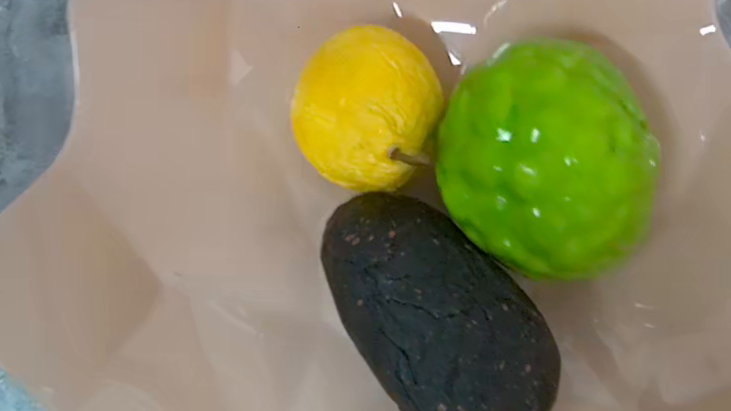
Measured lengthwise in real life, which is shorter, the small yellow fruit at pixel (367, 103) or the bumpy green ball?
=> The small yellow fruit
Would the bumpy green ball need to be nudged right or left to be horizontally centred in the image?
=> Left
Someone wants to drag the bumpy green ball to the small yellow fruit at pixel (367, 103). Do they drag it right or left in the picture?
=> Left
Measured from the camera's view, what's the offset of the bumpy green ball at pixel (547, 145) from the dark avocado at pixel (447, 331) in left/right, up/down and forward/back? Report lengths in centimeters. Roughly is fine.
=> Right: 3 centimeters; up: 5 centimeters; back: 1 centimeter
